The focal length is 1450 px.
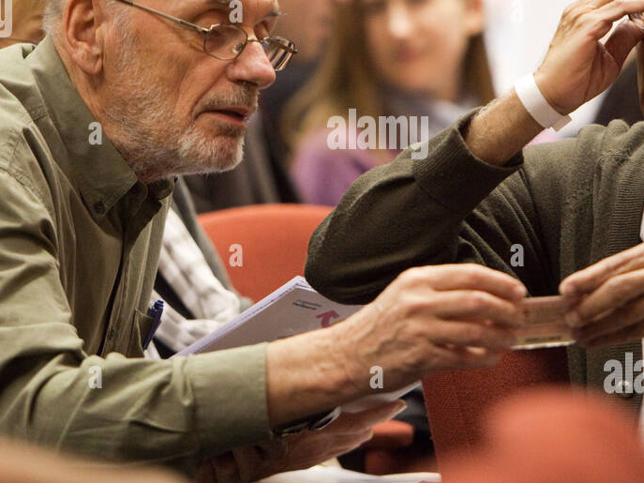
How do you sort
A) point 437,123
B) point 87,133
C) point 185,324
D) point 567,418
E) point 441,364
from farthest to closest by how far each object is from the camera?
1. point 437,123
2. point 185,324
3. point 87,133
4. point 441,364
5. point 567,418

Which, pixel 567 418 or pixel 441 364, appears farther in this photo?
pixel 441 364

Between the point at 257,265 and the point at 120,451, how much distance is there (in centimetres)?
128

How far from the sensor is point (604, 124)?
3165 mm

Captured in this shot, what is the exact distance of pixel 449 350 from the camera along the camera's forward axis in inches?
73.3

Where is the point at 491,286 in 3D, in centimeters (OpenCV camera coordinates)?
(22, 6, 185)

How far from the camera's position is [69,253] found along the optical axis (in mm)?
2183

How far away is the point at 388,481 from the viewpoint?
2.43 metres

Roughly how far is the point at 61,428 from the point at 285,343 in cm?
31

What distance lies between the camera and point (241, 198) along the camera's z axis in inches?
146

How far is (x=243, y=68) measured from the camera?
7.56ft

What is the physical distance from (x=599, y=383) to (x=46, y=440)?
3.19 feet

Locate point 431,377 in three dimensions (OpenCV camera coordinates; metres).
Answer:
(0.19, 0.23, 2.47)

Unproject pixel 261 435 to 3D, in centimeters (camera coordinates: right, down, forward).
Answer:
(-8, 25, 190)

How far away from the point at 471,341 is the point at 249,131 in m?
2.04

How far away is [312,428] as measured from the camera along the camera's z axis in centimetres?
232

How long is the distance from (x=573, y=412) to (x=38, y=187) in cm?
108

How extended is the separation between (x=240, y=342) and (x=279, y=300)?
109 mm

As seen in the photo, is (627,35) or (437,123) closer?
(627,35)

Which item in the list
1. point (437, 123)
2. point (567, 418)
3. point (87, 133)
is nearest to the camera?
point (567, 418)

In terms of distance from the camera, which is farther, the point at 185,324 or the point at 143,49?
the point at 185,324

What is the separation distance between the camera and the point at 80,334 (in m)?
2.30

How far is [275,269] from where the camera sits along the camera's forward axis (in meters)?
3.12
